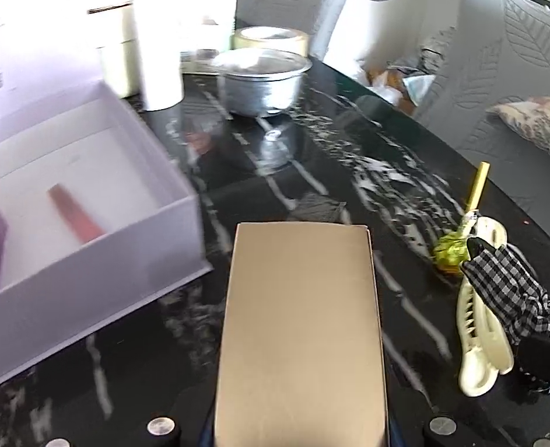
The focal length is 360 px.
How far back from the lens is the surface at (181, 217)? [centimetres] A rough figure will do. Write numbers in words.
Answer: eighteen centimetres
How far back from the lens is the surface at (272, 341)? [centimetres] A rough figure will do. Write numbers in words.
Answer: nine centimetres
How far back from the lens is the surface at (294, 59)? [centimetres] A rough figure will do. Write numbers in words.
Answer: thirty-six centimetres
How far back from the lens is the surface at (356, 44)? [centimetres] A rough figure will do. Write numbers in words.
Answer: one hundred ninety-seven centimetres
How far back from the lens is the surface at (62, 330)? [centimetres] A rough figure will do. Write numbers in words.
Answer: sixteen centimetres
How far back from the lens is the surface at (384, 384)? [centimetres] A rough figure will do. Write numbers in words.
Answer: eight centimetres
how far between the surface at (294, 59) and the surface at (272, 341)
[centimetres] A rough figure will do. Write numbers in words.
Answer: thirty-four centimetres
